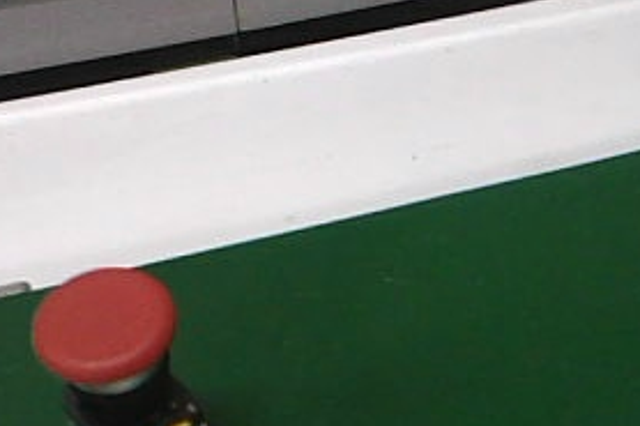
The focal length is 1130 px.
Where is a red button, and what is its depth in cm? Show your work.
Location: (104, 330)
Edge pixels: (33, 325), (173, 325)
Span in the image = 173 - 33 = 140 px
True span ≈ 3.9 cm
Depth = focal length · true span / span in the image = 1130 · 3.9 / 140 = 31.5 cm
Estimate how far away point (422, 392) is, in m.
0.378
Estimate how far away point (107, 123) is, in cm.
55.3
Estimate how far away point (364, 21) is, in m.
0.591
